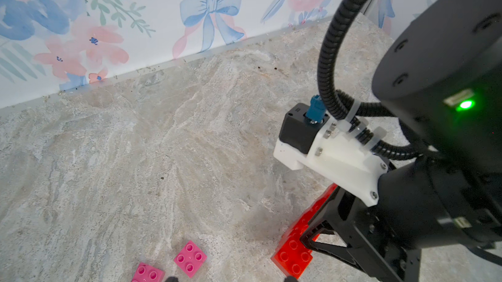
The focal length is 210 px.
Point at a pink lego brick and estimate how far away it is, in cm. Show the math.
Pixel: (190, 258)
Edges: (180, 251), (200, 267)
Size in pixels = sqrt((200 - 180)^2 + (267 - 251)^2) = 26 px
Actual size ≈ 3.1 cm
Depth = focal length * actual size / size in pixels = 210 * 3.1 / 26 = 25.0 cm
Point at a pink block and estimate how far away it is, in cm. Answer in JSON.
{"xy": [149, 276], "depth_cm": 25.4}
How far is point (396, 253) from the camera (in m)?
0.147
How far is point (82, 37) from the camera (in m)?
0.361
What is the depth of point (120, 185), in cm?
32.3
